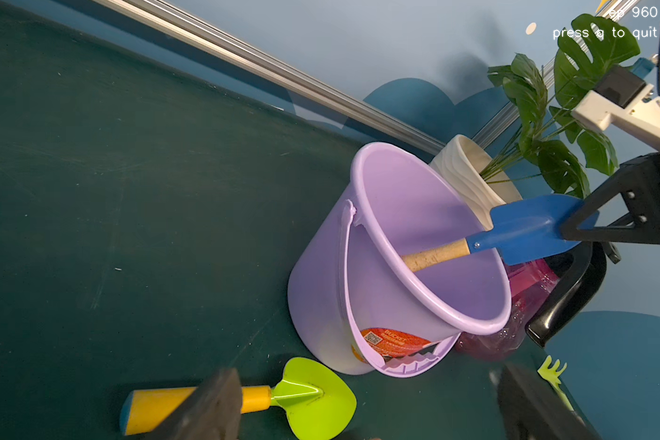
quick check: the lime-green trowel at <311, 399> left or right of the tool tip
Left, I think.

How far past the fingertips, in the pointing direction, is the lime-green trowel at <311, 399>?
It's 4.5 inches.

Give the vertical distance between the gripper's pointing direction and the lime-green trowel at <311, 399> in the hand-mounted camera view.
7.8 inches down relative to the gripper axis.

